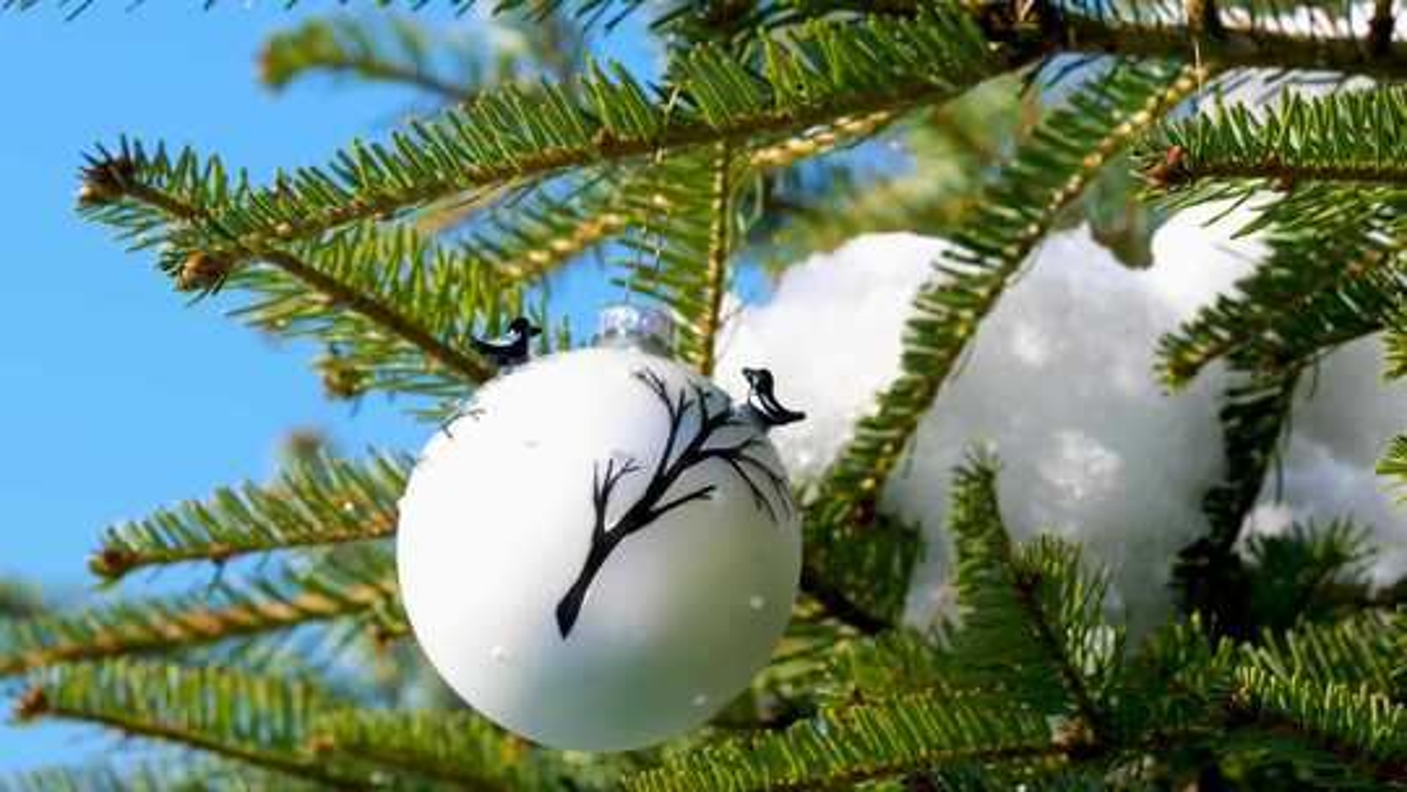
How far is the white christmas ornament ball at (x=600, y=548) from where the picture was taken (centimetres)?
~56.4 centimetres.
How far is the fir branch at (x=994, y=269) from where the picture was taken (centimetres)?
~67.7 centimetres.
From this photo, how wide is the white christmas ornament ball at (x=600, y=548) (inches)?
~3.0 inches.
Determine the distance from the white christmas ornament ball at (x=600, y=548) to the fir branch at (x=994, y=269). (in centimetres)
~15.3 centimetres.
